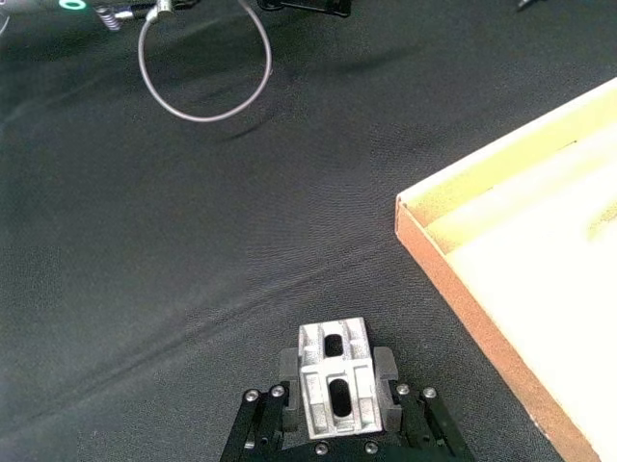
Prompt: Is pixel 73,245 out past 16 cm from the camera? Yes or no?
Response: yes

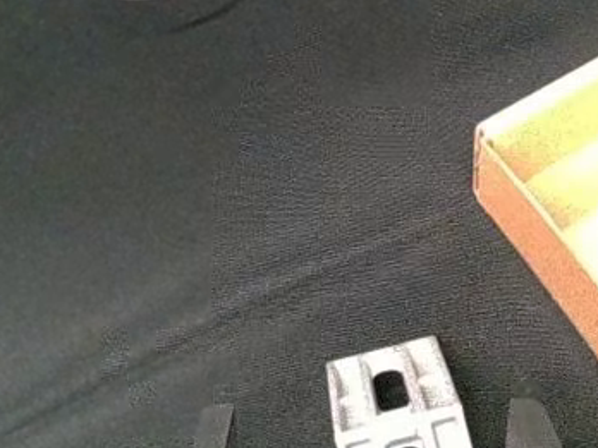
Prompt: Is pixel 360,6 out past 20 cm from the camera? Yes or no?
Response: yes

